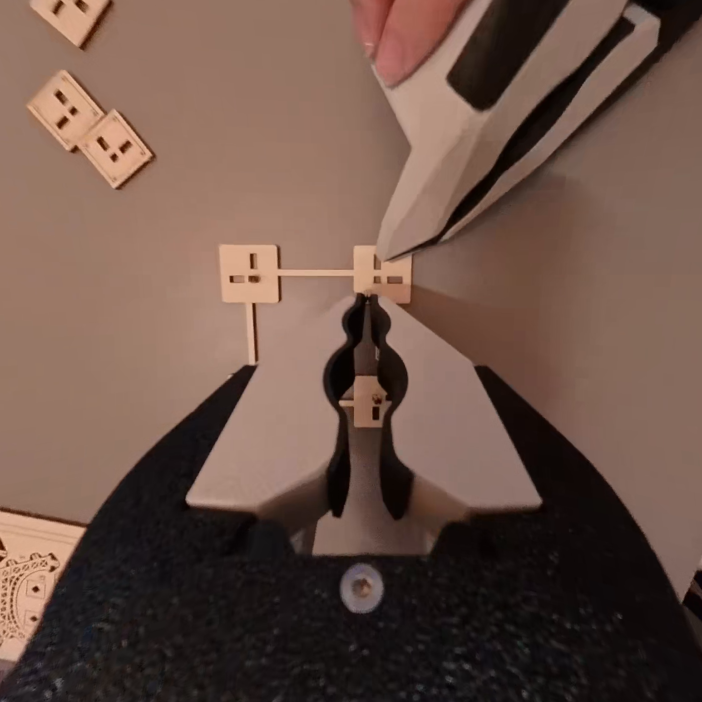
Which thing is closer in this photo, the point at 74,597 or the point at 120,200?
the point at 74,597

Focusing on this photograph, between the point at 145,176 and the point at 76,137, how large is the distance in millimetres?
30

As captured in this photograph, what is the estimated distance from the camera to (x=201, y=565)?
0.191ft

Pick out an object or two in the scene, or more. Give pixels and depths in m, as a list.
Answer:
- grey table (542, 325): 0.163 m

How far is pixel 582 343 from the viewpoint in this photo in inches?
6.47

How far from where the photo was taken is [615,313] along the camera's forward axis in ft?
0.527

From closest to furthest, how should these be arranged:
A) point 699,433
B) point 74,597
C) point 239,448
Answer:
point 74,597 < point 239,448 < point 699,433

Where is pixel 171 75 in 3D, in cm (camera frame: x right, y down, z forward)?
(-7.3, -11.4, 14.9)

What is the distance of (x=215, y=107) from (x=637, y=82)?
17.4 cm

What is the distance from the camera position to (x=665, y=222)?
15.1 centimetres

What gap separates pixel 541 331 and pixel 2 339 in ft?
0.821

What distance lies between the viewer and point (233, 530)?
0.063 metres

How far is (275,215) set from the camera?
0.522ft

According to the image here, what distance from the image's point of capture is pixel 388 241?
0.131 metres

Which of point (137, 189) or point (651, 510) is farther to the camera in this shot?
point (651, 510)

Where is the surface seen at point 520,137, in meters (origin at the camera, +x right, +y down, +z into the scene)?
(0.054, -0.068, 0.111)

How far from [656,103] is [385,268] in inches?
5.09

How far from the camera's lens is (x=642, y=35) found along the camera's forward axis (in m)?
0.093
